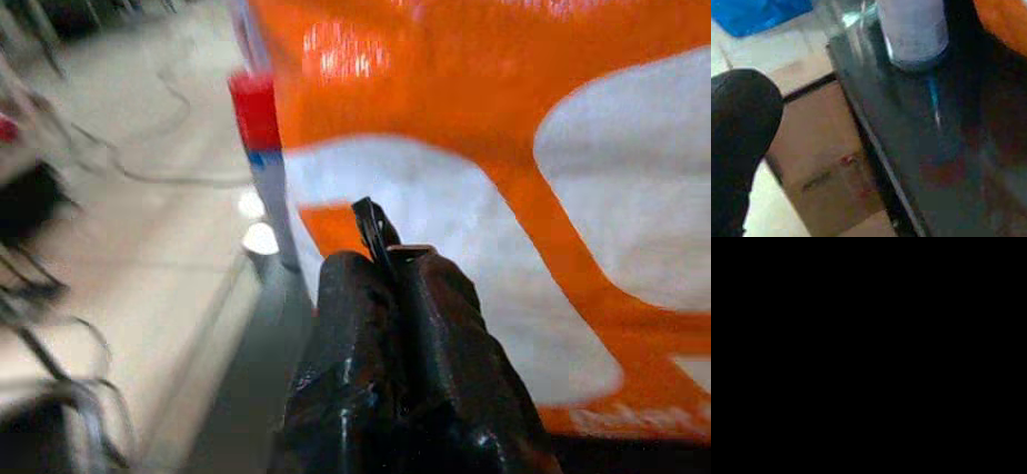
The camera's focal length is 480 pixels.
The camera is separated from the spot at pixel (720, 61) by 1297 mm.
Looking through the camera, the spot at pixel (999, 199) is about 342 mm away.
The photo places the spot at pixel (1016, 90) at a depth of 404 mm.
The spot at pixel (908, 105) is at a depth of 423 mm.
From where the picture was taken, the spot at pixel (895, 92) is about 436 mm away.
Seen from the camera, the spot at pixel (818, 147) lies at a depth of 801 mm.
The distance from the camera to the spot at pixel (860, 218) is 919 mm.
